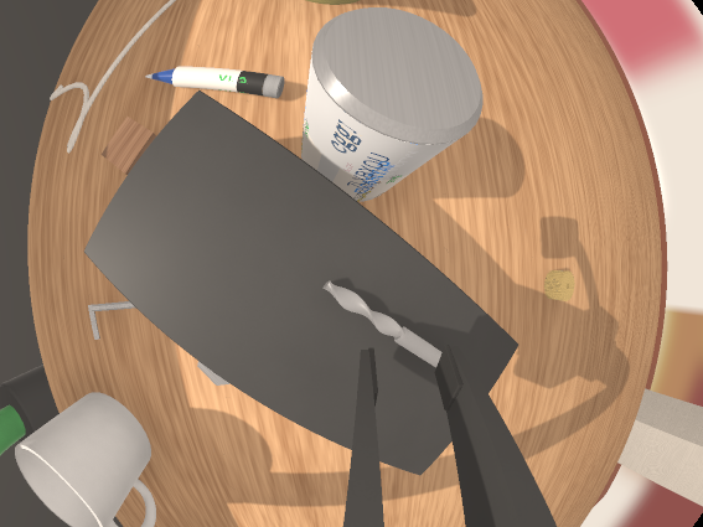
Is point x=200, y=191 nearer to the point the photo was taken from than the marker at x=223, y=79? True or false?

true

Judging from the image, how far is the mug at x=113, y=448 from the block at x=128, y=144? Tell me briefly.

Straight line: 9in.

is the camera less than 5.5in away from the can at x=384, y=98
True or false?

true

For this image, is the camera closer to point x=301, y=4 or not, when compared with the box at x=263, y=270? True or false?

false

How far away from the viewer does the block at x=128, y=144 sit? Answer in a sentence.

It's about 5in away.

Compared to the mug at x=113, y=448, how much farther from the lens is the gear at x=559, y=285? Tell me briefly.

Looks like 4in.

